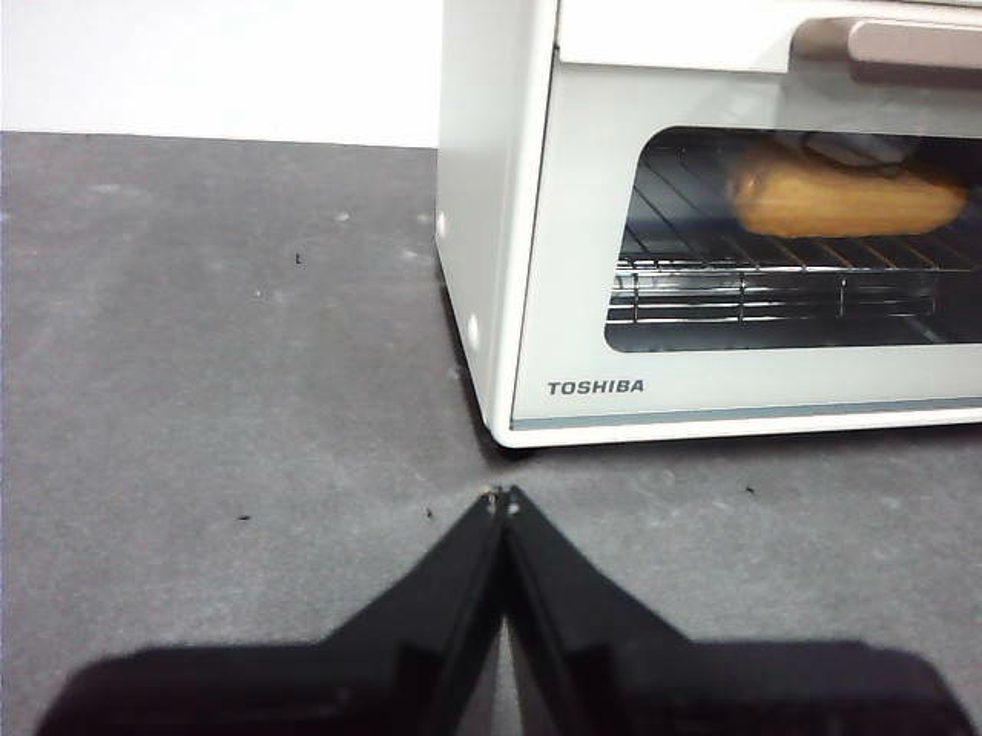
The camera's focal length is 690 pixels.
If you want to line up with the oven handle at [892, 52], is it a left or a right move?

right

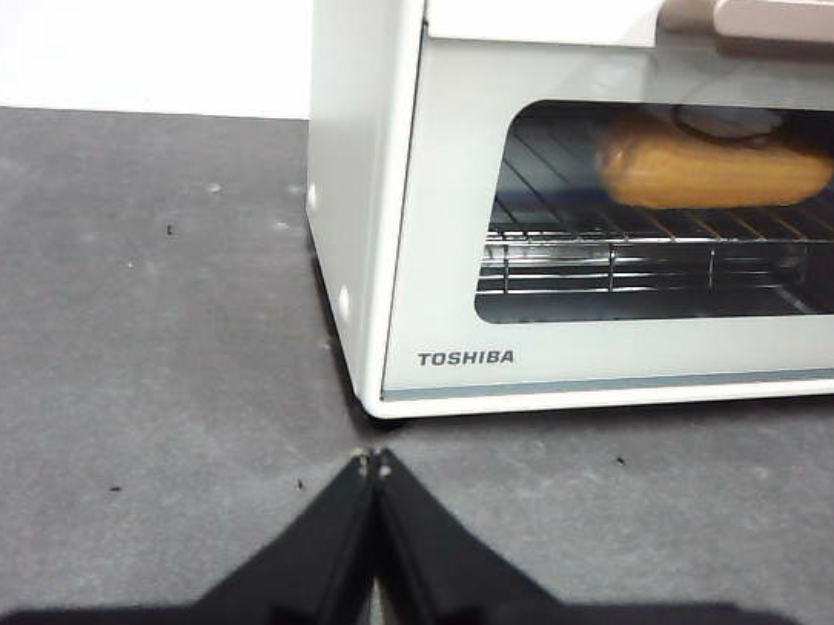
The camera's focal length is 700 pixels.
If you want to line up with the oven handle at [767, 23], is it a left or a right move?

right

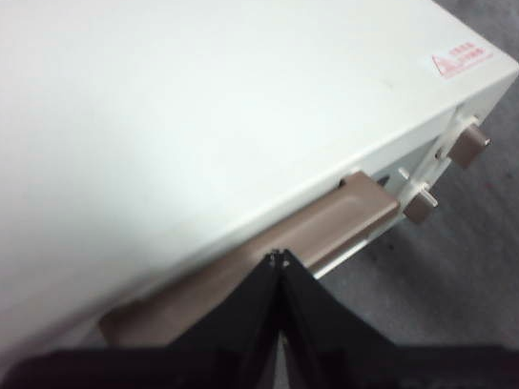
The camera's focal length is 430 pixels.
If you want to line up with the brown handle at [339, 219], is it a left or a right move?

right

